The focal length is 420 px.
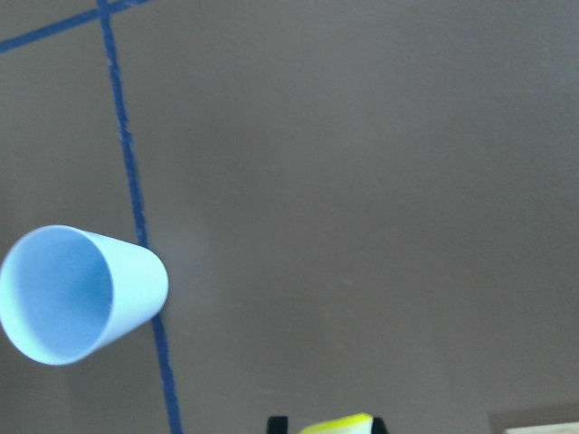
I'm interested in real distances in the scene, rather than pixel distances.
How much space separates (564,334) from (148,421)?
0.289 m

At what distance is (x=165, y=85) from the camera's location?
0.328 m

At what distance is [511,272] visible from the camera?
0.895 feet

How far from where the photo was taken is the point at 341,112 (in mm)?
301

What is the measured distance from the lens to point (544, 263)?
0.270 metres

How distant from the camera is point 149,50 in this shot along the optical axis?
0.333 m

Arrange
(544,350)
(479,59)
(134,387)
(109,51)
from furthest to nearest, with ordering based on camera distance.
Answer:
1. (109,51)
2. (134,387)
3. (479,59)
4. (544,350)

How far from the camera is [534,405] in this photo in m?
0.263

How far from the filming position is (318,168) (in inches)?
11.84

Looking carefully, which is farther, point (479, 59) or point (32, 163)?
point (32, 163)

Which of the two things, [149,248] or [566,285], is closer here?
[566,285]

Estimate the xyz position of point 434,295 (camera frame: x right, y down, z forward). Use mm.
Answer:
(96, 53, 280)

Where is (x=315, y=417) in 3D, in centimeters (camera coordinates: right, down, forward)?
(1.7, 13.8, 28.5)

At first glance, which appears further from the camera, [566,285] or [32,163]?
[32,163]

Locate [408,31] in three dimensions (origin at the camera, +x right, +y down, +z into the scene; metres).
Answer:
(0.084, -0.132, 0.298)

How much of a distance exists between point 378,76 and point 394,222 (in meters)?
0.106

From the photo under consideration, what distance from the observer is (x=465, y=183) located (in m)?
0.283

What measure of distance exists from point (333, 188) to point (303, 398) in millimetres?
147

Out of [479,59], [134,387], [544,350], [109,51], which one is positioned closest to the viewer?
[544,350]

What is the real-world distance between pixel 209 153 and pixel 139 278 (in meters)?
0.107

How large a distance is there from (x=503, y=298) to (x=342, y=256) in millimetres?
107

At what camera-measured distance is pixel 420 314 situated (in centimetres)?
28.0

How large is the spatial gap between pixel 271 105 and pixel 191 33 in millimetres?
90
